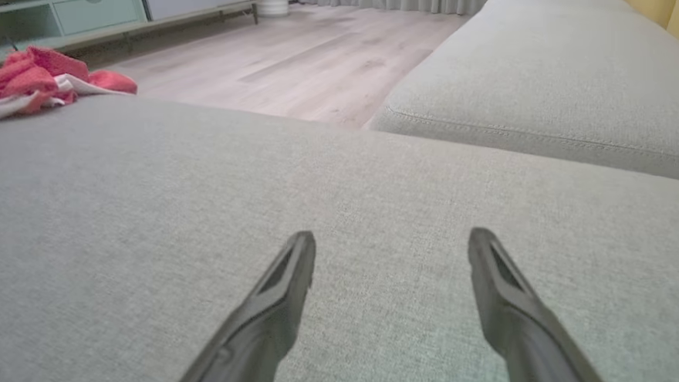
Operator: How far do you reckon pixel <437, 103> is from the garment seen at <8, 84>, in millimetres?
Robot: about 467 millimetres
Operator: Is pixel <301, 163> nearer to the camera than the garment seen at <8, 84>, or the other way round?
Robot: pixel <301, 163>
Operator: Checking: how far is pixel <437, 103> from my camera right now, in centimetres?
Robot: about 49.0 centimetres
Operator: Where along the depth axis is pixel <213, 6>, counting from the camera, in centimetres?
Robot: about 256.8 centimetres
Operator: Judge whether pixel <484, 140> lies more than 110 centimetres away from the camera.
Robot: no
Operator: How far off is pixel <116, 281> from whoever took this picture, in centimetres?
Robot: about 18.9 centimetres
